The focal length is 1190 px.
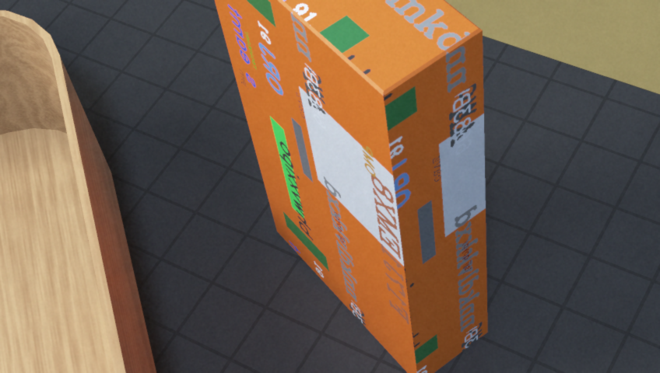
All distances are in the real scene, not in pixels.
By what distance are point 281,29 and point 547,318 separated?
17.9 cm

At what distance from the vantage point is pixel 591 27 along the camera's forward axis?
1.46 m

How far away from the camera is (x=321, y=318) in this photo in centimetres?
47.8

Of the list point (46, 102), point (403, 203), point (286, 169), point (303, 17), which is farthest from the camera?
point (46, 102)

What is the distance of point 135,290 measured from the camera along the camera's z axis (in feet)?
1.60

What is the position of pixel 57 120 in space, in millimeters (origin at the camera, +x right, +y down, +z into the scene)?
(-125, -30, 543)

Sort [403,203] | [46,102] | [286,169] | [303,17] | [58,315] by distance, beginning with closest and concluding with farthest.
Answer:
[303,17] < [403,203] < [286,169] < [58,315] < [46,102]

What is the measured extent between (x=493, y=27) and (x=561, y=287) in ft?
3.42

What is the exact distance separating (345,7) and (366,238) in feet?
0.31

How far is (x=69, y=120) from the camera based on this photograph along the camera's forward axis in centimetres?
45.2

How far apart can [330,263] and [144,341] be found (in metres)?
0.08

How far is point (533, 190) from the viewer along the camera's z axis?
503 mm

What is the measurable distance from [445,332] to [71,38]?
261mm

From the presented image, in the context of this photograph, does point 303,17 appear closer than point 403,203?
Yes

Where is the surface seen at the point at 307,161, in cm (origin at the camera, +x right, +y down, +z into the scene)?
(-0.8, -0.9, 41.1)

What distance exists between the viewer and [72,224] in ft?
1.70

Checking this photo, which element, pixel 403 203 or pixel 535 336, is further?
pixel 535 336

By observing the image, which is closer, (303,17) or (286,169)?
(303,17)

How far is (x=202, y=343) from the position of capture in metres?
0.48

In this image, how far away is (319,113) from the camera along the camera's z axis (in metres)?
0.37

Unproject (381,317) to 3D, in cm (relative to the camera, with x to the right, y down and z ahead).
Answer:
(1.9, 4.9, 44.4)

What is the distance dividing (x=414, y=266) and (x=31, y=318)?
183 mm

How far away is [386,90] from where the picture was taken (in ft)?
1.05
